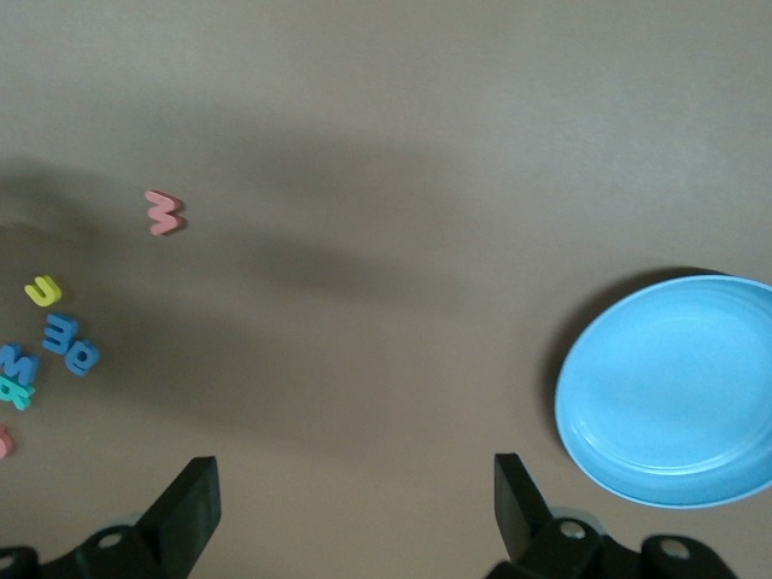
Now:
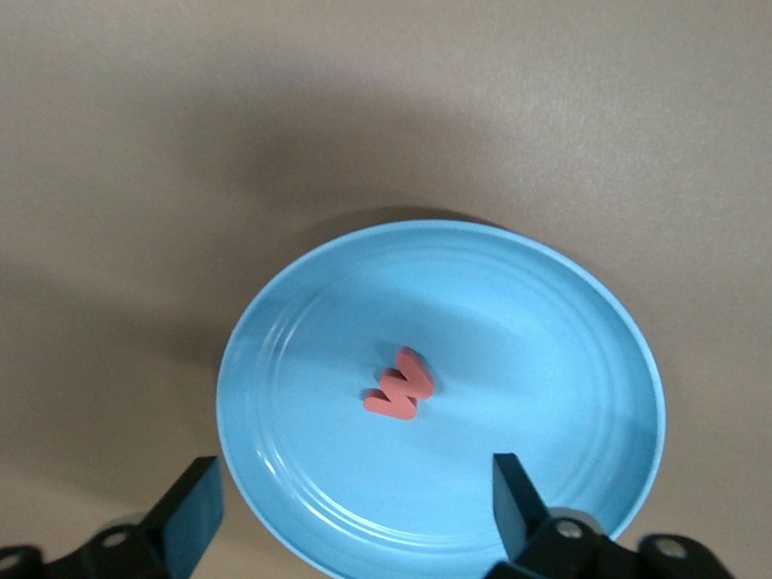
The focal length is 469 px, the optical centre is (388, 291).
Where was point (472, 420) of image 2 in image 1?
[704, 389]
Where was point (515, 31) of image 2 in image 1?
[736, 171]
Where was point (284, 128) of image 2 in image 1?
[596, 229]
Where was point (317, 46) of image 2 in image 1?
[621, 185]
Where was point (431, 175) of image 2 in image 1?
[683, 249]
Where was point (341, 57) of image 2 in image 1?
[634, 190]
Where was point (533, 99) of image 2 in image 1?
[745, 205]
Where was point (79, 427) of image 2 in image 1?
[434, 418]
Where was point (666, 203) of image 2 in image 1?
out of view
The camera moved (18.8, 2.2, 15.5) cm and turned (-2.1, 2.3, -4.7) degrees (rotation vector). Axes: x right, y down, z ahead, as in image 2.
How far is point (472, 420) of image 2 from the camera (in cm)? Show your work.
In image 1: (704, 389)
Lens distortion: small
Corrected for the turn = (704, 389) rotated by (2.1, -2.3, 4.7) degrees = (667, 393)
Parallax in x = 667 - 472 = 195 px
Pixels from centre = 667 - 388 = 279 px
Depth = (focal length * move right - pixels from centre * move ahead) / parallax = (469 * 18.8 - 279 * 15.5) / 195 = (8817.2 - 4324.5) / 195 = 4492.7 / 195 = 23.0 cm
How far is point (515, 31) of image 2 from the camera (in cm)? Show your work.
In image 1: (736, 171)
Lens distortion: small
Corrected for the turn = (736, 171) rotated by (2.1, -2.3, 4.7) degrees = (720, 184)
Parallax in x = 720 - 515 = 205 px
Pixels from centre = 720 - 388 = 332 px
Depth = (focal length * move right - pixels from centre * move ahead) / parallax = (469 * 18.8 - 332 * 15.5) / 205 = (8817.2 - 5146) / 205 = 3671.2 / 205 = 17.9 cm
